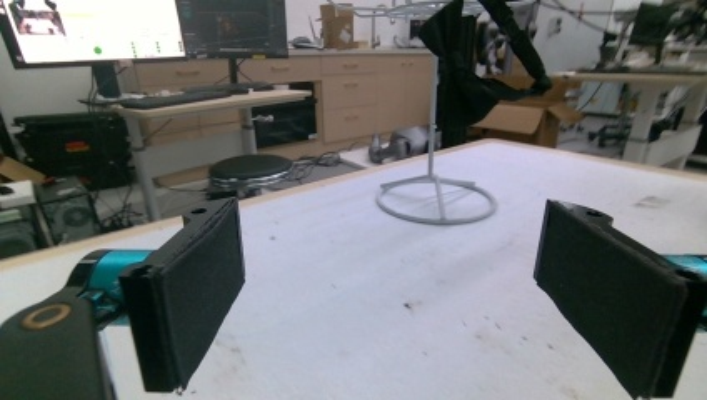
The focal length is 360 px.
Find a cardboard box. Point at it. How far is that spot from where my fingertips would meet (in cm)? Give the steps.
Where the fingertips would meet: at (384, 224), depth ≈ 11.4 cm
Cardboard box: at (337, 19), depth ≈ 299.5 cm
Ahead = object depth - fingertip depth = 299.5 - 11.4 = 288.1 cm
Right of the fingertips ≈ -14.3 cm
Down from the fingertips ≈ -151.2 cm
Distance = √(ahead² + right² + down²) = √(288.1² + (-14.3)² + (-151.2)²) = 325.7 cm
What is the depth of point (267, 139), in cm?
280.3
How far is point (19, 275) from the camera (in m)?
0.293
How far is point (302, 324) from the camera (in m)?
0.236
